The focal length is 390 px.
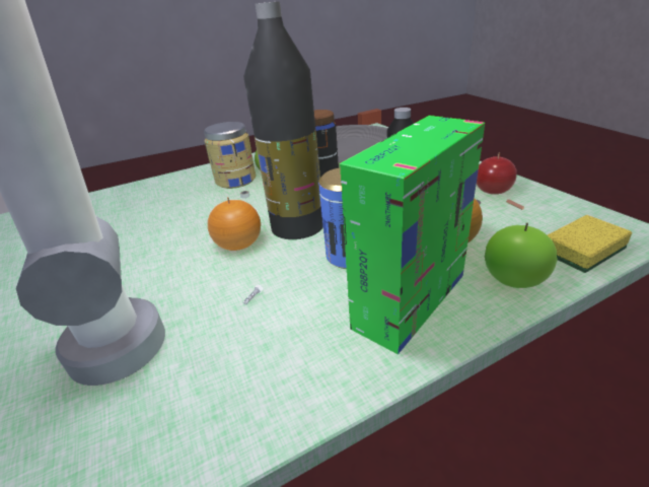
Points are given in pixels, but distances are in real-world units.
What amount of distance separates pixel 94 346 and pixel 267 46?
38.7cm

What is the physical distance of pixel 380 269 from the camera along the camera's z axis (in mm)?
351

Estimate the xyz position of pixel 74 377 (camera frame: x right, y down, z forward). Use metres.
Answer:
(-0.250, 0.135, 0.387)

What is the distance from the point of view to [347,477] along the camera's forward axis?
111.5 cm

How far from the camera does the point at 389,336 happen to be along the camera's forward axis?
38.7 cm

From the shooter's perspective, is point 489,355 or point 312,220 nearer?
point 489,355

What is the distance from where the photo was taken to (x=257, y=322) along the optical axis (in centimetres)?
45.0

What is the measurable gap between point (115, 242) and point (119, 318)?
7.6 cm

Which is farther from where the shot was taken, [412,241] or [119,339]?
[119,339]

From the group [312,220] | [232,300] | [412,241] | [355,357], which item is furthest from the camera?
[312,220]

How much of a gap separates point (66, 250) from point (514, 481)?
4.071 ft

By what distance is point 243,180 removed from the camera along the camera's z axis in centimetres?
77.4

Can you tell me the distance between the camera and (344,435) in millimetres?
334

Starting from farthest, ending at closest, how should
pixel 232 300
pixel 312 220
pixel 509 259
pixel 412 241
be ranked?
pixel 312 220
pixel 232 300
pixel 509 259
pixel 412 241

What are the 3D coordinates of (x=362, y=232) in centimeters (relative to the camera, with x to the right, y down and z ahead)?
(3.4, -0.9, 34.4)

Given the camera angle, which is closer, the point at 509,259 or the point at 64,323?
the point at 64,323

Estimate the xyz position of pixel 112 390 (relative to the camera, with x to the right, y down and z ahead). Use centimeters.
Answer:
(-21.2, 14.6, 38.6)

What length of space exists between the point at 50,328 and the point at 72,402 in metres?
0.138

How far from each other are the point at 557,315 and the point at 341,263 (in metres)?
0.257

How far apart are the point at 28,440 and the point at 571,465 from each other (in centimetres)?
130.1

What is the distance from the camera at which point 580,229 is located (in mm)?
510

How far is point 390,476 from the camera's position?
3.635ft

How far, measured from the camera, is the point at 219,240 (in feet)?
1.805
